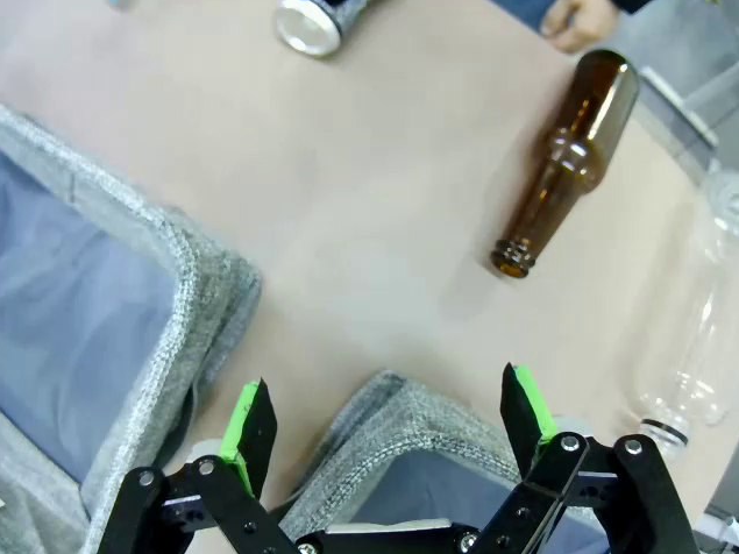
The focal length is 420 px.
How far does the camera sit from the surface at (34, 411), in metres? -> 0.215 m
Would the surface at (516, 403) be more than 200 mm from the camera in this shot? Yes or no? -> no
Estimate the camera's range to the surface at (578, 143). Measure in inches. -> 9.3 in
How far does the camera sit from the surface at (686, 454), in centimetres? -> 27.2 cm
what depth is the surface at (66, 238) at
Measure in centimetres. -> 23.1 cm
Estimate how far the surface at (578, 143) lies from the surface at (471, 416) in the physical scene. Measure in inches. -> 7.3 in
